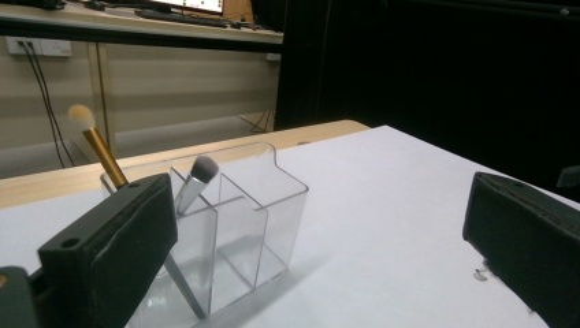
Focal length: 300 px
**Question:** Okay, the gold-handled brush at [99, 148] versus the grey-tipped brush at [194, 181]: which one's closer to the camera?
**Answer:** The grey-tipped brush.

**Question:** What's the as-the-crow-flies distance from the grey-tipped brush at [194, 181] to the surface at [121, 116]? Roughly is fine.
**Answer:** Approximately 1.48 metres.

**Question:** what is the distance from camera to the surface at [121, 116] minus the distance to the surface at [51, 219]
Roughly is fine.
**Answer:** Approximately 1.12 metres.

